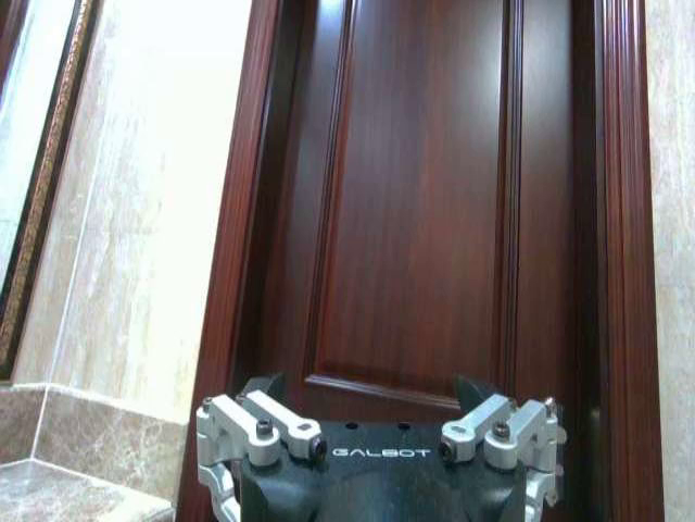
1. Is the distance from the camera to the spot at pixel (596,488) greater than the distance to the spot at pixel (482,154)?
No
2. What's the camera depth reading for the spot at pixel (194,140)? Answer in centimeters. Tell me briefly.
Somewhere near 86.9 centimetres.
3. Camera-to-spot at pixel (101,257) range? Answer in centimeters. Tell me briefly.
85.4 centimetres.
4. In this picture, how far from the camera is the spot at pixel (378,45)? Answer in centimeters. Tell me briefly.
Roughly 91.6 centimetres.
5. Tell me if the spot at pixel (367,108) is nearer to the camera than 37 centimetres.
No
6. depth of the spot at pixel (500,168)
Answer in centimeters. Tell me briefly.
It's 79.8 centimetres away.
